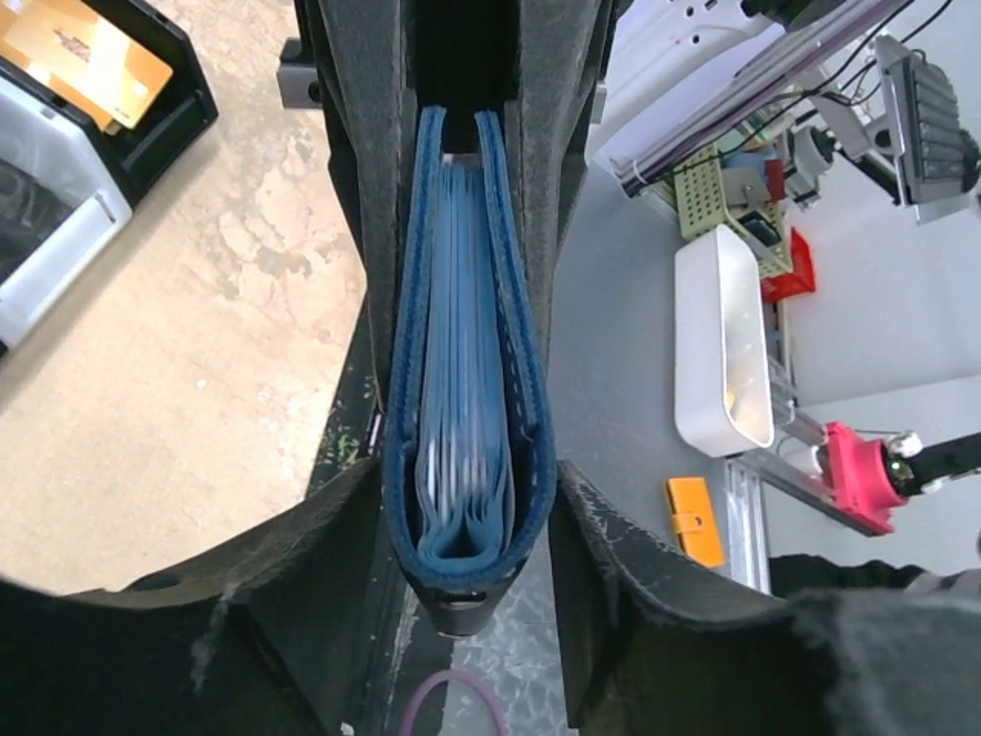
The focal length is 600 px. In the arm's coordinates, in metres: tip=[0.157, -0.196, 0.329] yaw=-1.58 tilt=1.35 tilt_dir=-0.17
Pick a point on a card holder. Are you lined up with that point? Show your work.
Card holder: pixel (460, 307)
Spot straight below the gripper: (191, 596)
Offset right in the image ≈ -0.036 m (measured in the arm's xy plane; from this camera angle, the point appears right of the landing spot)
Offset up in the image ≈ 0.006 m
Image right, in the arm's axes = (cos(yaw), sin(yaw)) = (cos(-1.58), sin(-1.58)) = (-0.009, -1.000)
Image up, in the arm's axes = (-sin(yaw), cos(yaw)) = (1.000, -0.009)
Move = offset right × image right + offset up × image up = -0.036 × (-0.009, -1.000) + 0.006 × (1.000, -0.009) = (0.006, 0.036) m
Target = tip + move = (0.157, -0.196) + (0.006, 0.036) = (0.163, -0.160) m
Distance to move = √(0.006² + 0.036²) = 0.036 m
Lined up (within 0.02 m)? 0.036 ≥ 0.02, so no
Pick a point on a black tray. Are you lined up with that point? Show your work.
Black tray: pixel (177, 115)
Spot straight below the gripper: (191, 596)
Offset right in the image ≈ -0.089 m
Offset up in the image ≈ 0.320 m
Image right, in the arm's axes = (cos(yaw), sin(yaw)) = (cos(-1.58), sin(-1.58)) = (-0.009, -1.000)
Image up, in the arm's axes = (-sin(yaw), cos(yaw)) = (1.000, -0.009)
Move = offset right × image right + offset up × image up = -0.089 × (-0.009, -1.000) + 0.320 × (1.000, -0.009) = (0.321, 0.086) m
Target = tip + move = (0.157, -0.196) + (0.321, 0.086) = (0.478, -0.110) m
Distance to move = √(0.321² + 0.086²) = 0.332 m
Lined up (within 0.02 m)? 0.332 ≥ 0.02, so no
